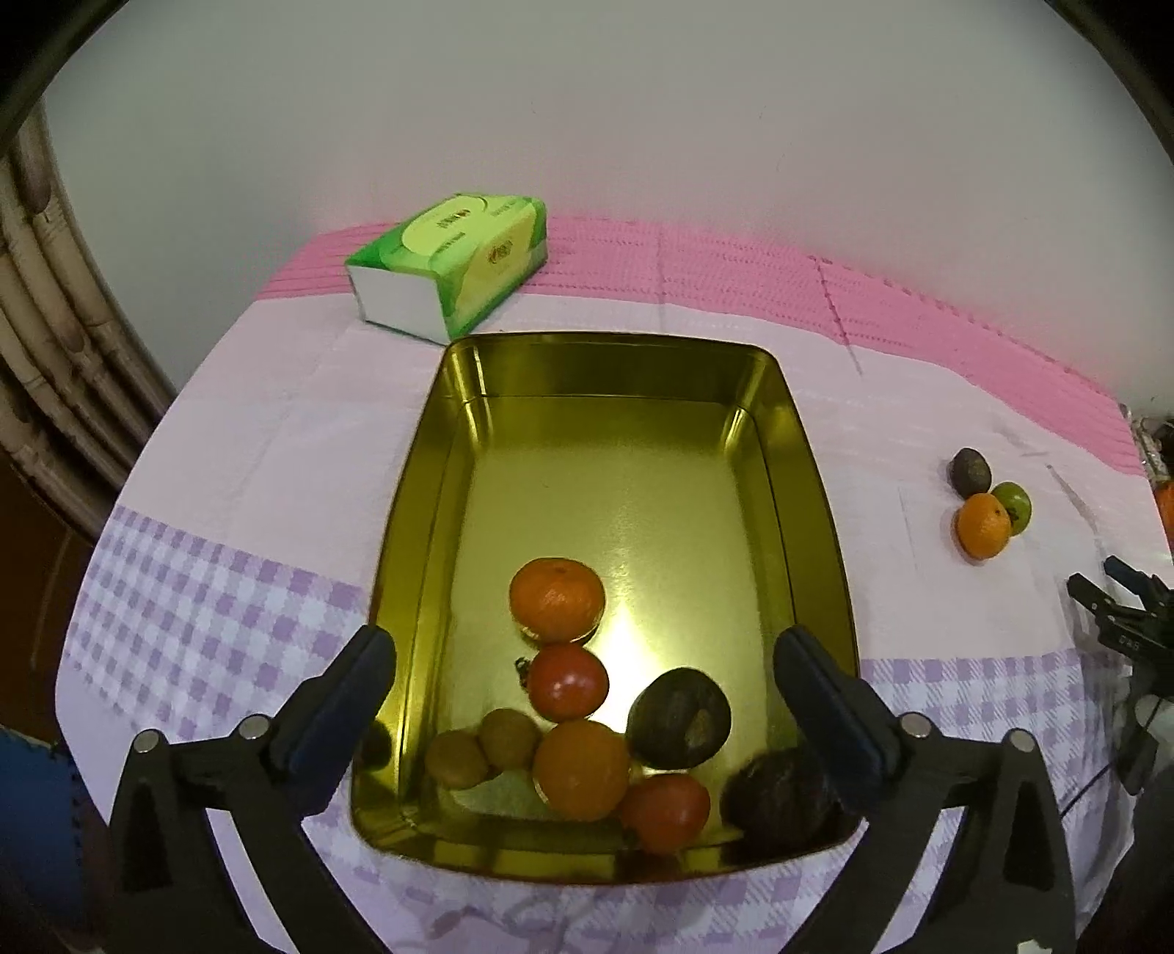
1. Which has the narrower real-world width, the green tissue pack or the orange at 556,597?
the orange
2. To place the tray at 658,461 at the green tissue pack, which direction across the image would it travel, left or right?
left
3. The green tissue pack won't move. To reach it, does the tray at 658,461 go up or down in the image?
up
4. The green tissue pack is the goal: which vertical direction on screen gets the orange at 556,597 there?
up
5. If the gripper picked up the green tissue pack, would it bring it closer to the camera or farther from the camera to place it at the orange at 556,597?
closer
